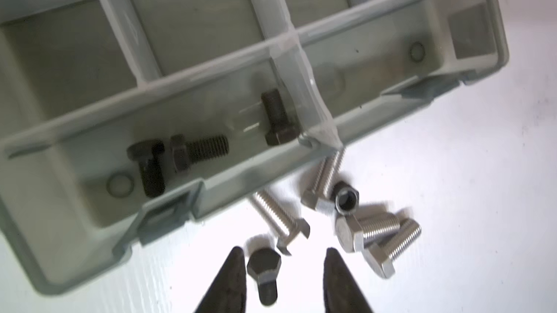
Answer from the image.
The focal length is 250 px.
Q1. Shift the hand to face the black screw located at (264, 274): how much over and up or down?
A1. Left by 1.4 centimetres / down by 7.1 centimetres

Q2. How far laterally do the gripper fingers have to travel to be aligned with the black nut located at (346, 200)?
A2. Right by 4.8 centimetres

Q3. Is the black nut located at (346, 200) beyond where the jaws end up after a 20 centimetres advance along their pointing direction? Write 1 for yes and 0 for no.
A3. 0

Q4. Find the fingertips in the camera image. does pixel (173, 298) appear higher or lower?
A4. Lower

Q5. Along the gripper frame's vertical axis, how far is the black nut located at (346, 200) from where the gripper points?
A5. Down by 5.2 centimetres

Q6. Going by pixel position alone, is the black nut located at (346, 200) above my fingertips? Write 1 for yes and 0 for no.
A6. 1

